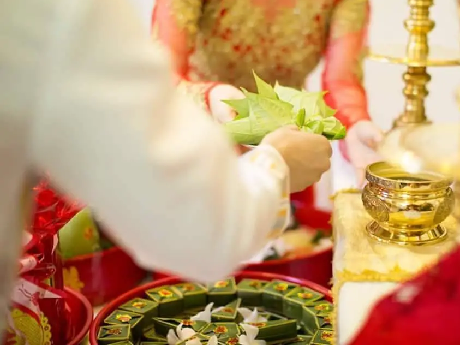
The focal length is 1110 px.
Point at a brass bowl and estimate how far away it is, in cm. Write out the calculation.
Location: (406, 205)
Opposite edges: (363, 190), (446, 218)
Apparent size = √((446 − 363)² + (218 − 190)²) = 88 px
Actual size ≈ 14.0 cm
Distance = focal length × actual size / apparent size = 1110 × 14.0 / 88 = 176.6 cm
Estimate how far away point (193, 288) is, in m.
2.226
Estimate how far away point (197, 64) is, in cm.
254.2
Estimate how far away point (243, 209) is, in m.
1.390
